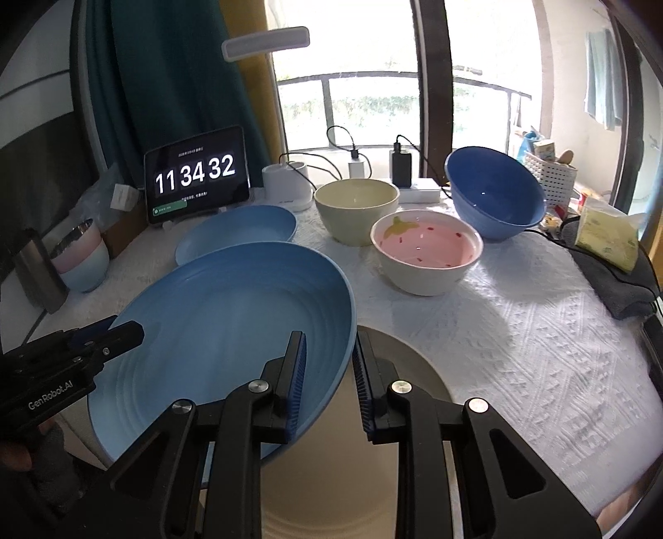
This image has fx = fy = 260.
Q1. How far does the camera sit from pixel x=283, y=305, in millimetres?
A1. 162

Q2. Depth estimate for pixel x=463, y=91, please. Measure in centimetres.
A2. 139.7

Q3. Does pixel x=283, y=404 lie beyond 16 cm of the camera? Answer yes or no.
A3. no

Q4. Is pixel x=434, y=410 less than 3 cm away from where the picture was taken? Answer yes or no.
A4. no

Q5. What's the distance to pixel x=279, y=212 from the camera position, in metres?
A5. 0.403

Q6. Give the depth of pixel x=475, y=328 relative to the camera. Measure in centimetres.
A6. 21.5

